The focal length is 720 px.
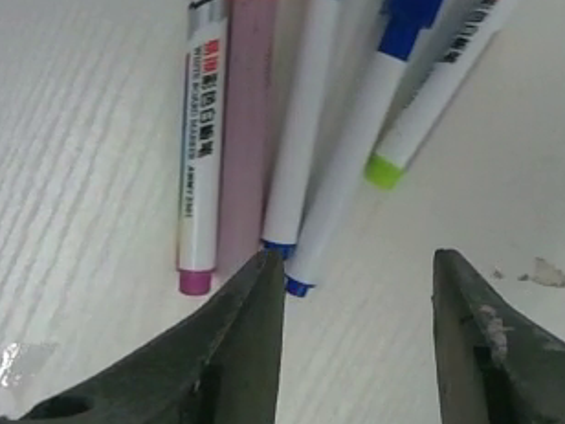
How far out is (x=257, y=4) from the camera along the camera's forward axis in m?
0.18

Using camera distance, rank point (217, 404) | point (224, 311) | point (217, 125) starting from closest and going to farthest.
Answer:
point (217, 404) → point (224, 311) → point (217, 125)

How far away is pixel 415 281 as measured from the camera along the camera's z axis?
0.21 metres

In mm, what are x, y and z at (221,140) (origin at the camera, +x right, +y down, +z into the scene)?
(-16, -19, 190)

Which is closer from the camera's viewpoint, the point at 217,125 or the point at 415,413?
the point at 217,125

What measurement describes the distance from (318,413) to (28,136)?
11.3cm

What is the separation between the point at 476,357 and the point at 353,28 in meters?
0.12

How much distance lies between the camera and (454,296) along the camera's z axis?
11.2 cm

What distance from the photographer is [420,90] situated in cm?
19.0

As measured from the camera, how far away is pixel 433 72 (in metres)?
0.19

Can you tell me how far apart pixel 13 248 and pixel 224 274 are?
0.06 meters

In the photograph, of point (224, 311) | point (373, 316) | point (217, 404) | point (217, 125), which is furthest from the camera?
point (373, 316)

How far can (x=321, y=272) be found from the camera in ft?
0.68

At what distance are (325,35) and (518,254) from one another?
89 millimetres

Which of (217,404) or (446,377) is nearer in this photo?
(217,404)

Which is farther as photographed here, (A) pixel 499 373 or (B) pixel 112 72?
(B) pixel 112 72

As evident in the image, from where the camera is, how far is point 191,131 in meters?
0.19

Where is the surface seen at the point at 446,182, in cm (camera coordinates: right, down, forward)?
(4.8, -0.9, 20.4)

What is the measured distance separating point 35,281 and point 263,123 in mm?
74

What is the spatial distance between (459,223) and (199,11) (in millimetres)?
95

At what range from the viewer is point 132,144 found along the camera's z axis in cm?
19.3

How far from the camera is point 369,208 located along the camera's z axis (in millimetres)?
204

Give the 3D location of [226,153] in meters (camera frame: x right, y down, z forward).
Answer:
(-0.014, -0.016, 0.191)
